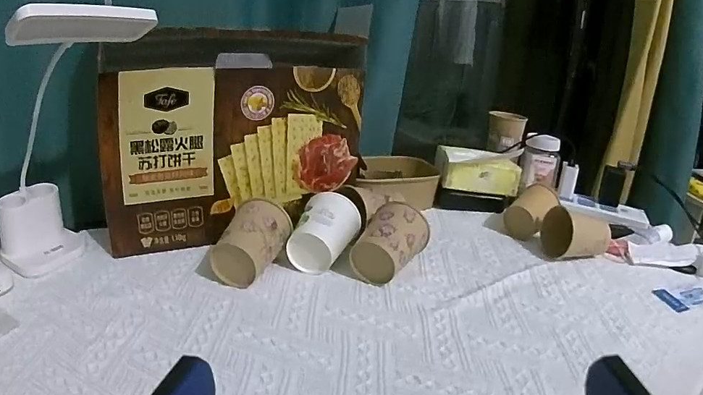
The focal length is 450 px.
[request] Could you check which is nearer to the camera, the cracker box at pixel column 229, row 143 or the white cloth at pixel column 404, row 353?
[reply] The white cloth.
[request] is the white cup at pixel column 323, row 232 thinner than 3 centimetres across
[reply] Nope.
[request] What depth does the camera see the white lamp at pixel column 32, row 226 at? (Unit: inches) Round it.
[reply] Approximately 15 inches.
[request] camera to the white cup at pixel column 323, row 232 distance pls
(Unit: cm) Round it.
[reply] Approximately 47 centimetres.
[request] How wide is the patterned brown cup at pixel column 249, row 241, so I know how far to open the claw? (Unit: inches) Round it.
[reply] Approximately 2 inches.
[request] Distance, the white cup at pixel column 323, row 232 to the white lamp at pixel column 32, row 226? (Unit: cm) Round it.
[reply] Approximately 35 centimetres.
